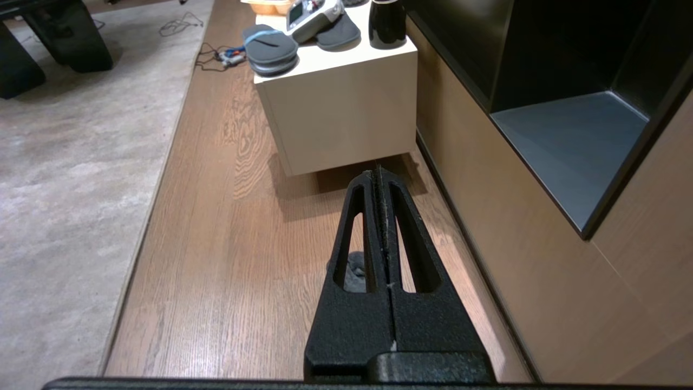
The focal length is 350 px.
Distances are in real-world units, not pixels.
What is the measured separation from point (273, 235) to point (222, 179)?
13.07 inches

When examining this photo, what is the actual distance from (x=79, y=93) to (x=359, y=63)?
66.06 inches

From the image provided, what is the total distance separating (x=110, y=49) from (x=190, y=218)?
1668mm

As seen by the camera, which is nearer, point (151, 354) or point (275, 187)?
point (151, 354)

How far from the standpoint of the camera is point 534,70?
59.1 cm

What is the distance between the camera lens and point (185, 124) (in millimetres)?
1438

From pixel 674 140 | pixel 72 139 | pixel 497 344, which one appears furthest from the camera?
pixel 72 139

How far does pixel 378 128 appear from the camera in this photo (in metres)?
0.925

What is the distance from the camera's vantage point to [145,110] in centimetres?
154.6

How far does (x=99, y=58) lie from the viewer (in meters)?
1.846

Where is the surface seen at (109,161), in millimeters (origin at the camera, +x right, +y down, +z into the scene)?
(-900, -125, 1322)

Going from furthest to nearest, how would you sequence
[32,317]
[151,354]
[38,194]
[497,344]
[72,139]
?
[72,139] → [38,194] → [32,317] → [151,354] → [497,344]

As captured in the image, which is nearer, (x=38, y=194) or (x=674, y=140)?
(x=674, y=140)

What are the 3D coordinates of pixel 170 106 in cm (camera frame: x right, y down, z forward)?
(-77.6, -38.7, 154.4)

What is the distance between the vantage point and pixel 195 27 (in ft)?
7.082

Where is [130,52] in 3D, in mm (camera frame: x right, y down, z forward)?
(-1246, -823, 2010)

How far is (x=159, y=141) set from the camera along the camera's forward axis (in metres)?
1.368

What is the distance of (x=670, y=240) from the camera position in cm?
32.2

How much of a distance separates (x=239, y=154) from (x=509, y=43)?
0.966m

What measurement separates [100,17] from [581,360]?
130.22 inches

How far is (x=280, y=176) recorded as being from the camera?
115.3cm

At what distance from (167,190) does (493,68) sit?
41.42 inches
